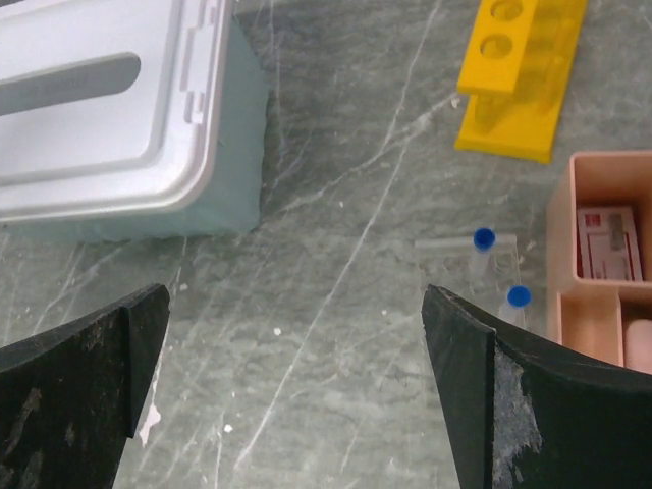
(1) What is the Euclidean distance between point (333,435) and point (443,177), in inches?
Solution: Around 9.4 in.
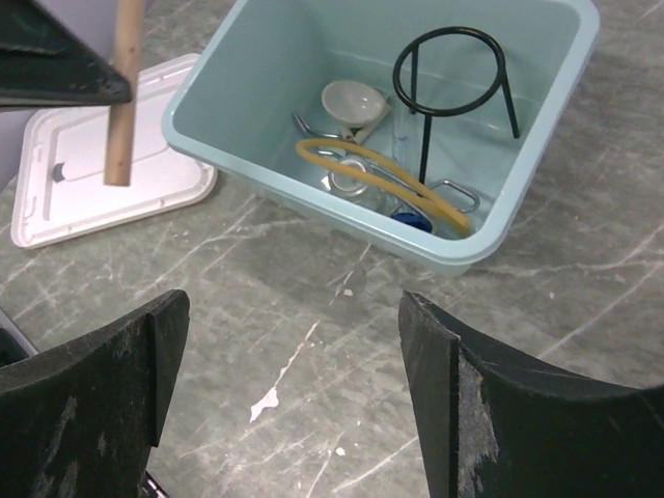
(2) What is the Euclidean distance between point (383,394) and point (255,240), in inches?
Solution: Around 8.1 in.
